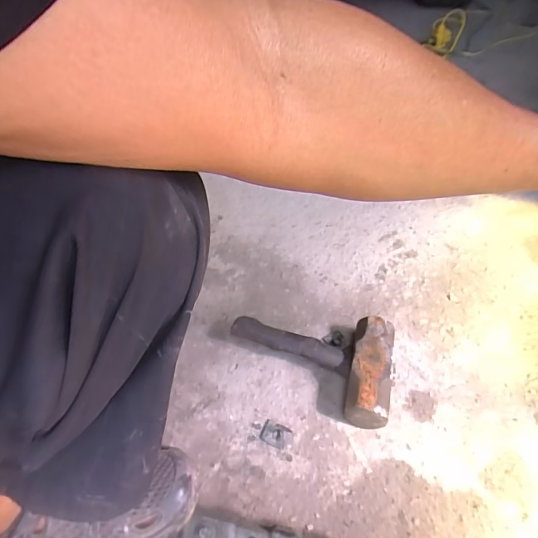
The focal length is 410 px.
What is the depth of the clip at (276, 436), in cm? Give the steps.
Edges: (261, 428), (290, 442)
Actual size parallel to the image plane ≈ 4.4 cm
Apparent size = √((290 - 261)² + (442 - 428)²) = 32 px
Distance = focal length · actual size / apparent size = 410 · 4.4 / 32 = 56.4 cm
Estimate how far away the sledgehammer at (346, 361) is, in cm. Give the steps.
Edges: (230, 332), (394, 332)
Actual size parallel to the image plane ≈ 24.8 cm
Apparent size = 394 - 230 = 164 px
Distance = focal length · actual size / apparent size = 410 · 24.8 / 164 = 62.0 cm
